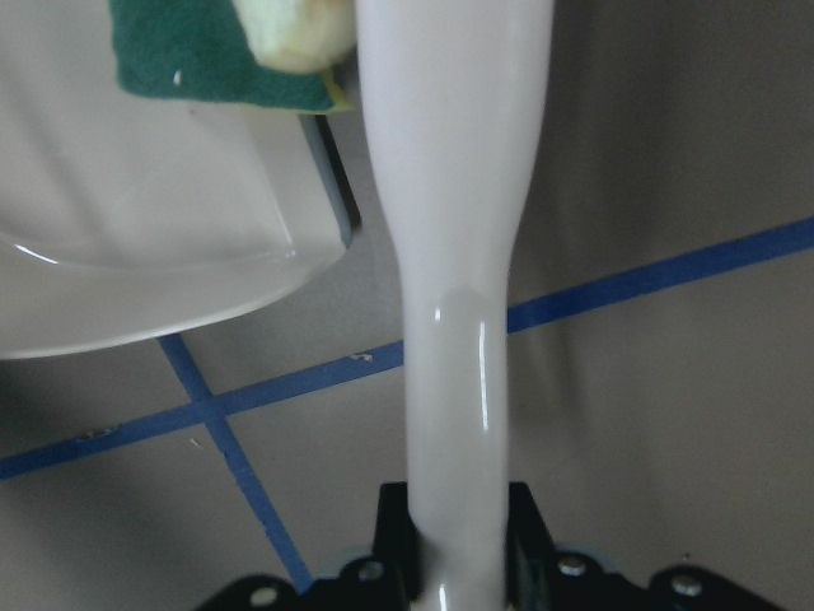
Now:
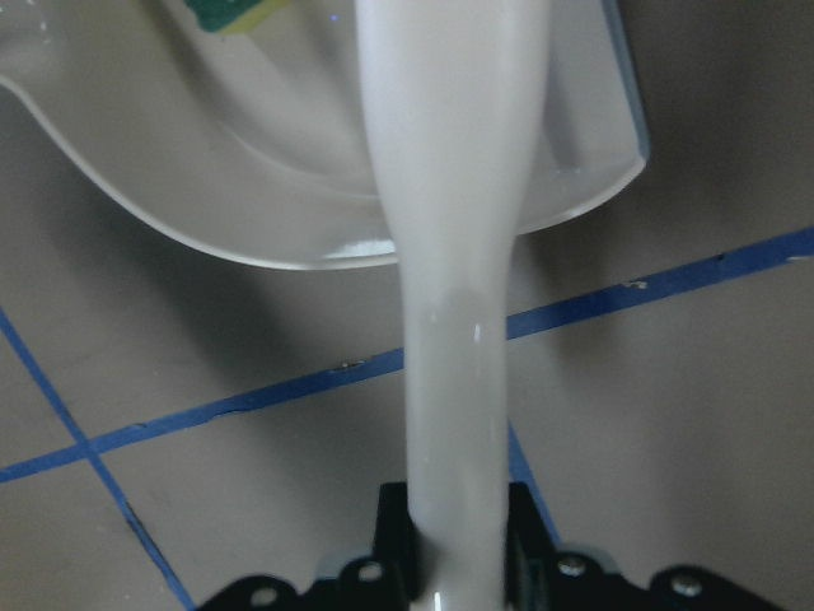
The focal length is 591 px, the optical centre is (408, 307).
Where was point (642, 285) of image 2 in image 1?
[368, 358]
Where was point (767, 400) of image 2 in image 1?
hidden
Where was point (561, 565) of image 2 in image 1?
on the gripper
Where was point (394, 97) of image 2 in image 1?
moved
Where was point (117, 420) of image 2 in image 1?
out of view
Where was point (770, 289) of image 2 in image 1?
hidden
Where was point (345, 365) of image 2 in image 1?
[90, 434]
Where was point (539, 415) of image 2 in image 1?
[290, 480]
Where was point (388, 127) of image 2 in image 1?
moved
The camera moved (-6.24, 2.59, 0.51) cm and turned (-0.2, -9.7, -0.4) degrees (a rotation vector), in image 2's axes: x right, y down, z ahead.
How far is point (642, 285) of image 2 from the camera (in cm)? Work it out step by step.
Same point in image 1: (368, 358)
Lens distortion: small
Corrected for the turn = (368, 358) rotated by (0.2, 9.7, 0.4) degrees = (468, 356)
Shift in x = 468 - 642 = -174 px
Pixels from centre = 468 - 408 = 60 px
Depth = (focal length × move right - pixels from centre × move ahead) / shift = (591 × (-6.24) - 60 × 0.51) / (-174) = (-3687.84 - 30.6) / (-174) = -3718.44 / (-174) = 21.4 cm
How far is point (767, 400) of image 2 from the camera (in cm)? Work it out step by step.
Same point in image 1: hidden, so can't triangulate
Depth ≈ 21.6 cm
